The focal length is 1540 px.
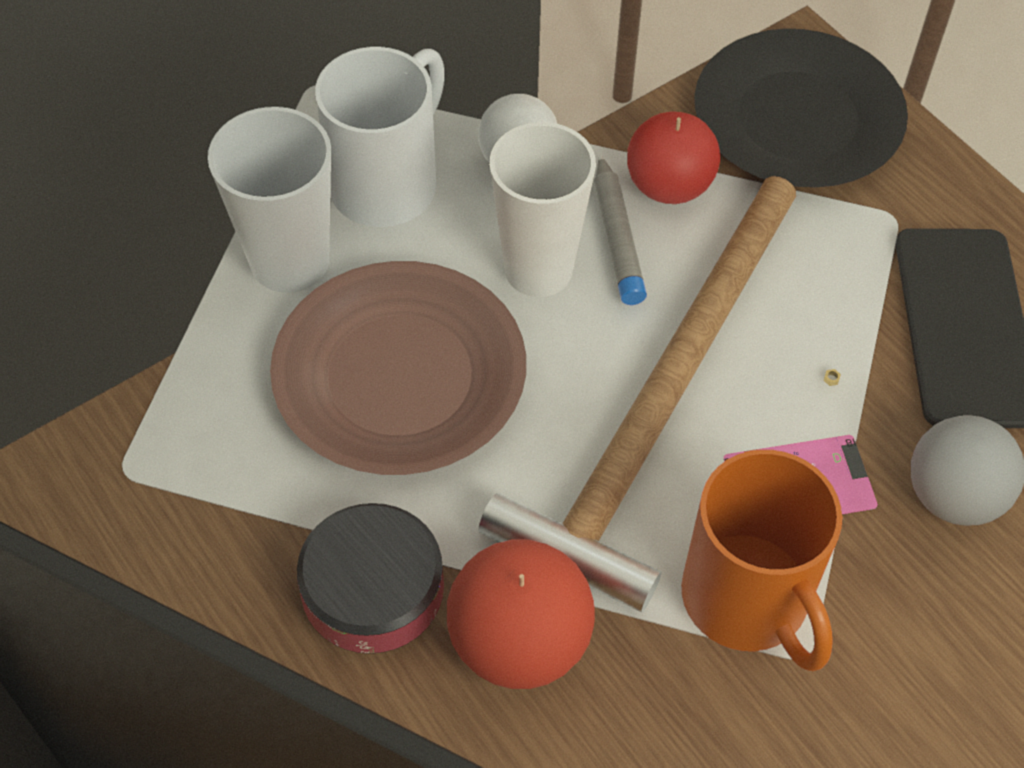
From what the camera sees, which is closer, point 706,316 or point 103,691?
point 103,691

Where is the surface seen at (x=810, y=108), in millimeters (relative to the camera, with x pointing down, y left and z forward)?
(-202, -219, 1132)

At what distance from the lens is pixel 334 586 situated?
889 millimetres

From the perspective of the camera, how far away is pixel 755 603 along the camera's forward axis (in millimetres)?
851

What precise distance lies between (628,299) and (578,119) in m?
1.15

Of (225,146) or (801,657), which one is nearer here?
(801,657)

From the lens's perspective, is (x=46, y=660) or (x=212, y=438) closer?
(x=46, y=660)

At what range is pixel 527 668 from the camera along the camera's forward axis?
843mm

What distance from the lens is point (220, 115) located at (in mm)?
1415

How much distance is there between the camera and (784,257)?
1.06 metres

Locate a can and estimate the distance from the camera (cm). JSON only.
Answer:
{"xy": [370, 578], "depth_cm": 89.2}

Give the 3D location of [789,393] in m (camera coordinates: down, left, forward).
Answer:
(0.006, -0.180, 1.003)

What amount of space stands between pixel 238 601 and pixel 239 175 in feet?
0.92

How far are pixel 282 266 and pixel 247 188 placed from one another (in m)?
0.06

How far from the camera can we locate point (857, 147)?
110.6cm

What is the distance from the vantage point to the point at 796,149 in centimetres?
111.0

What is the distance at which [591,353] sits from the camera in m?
1.02

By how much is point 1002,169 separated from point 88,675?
1.78m
